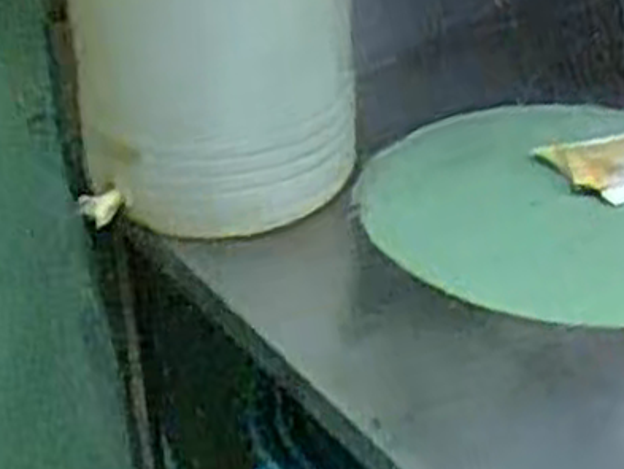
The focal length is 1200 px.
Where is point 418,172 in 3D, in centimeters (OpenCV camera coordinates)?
(10.5, -6.1, 117.9)

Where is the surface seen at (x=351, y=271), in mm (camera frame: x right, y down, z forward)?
(36, 34, 1102)

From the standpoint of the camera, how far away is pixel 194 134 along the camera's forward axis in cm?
117.8

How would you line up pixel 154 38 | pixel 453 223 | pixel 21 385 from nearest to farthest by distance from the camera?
pixel 154 38
pixel 453 223
pixel 21 385

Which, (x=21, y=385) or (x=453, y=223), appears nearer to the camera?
(x=453, y=223)

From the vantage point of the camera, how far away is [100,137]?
3.564 feet

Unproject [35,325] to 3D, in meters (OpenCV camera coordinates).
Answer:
(-0.301, 0.099, 1.302)

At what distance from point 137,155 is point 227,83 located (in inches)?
4.36

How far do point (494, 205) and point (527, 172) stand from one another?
0.166ft

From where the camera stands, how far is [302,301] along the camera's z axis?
1071mm

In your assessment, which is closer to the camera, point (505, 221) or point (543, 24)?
point (505, 221)

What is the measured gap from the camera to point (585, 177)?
1200mm

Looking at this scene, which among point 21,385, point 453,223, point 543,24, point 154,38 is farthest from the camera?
point 543,24

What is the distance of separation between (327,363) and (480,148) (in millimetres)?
280

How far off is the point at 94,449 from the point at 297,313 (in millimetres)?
467

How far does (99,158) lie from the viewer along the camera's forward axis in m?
1.103

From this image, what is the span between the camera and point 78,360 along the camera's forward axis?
53.32 inches

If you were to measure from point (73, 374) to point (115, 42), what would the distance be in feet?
1.555

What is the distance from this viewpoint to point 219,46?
109.6 centimetres

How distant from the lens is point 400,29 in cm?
131.9

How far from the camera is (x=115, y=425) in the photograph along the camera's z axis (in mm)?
1420

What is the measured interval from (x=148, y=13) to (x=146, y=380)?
1.695ft
